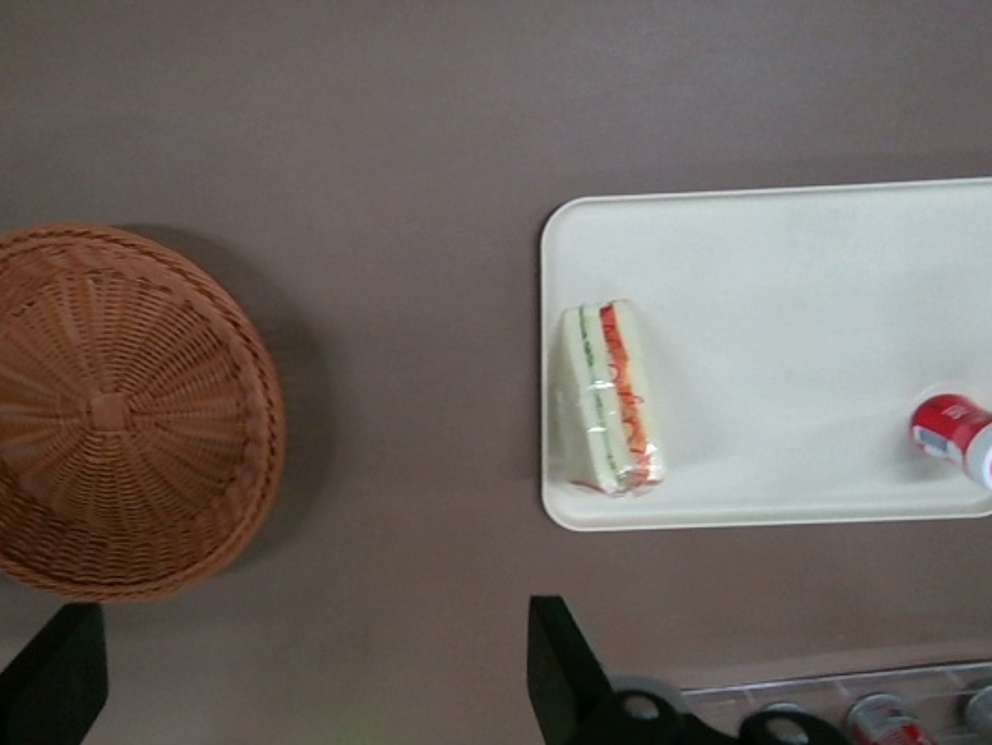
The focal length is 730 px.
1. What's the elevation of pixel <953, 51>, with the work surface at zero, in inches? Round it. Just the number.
0
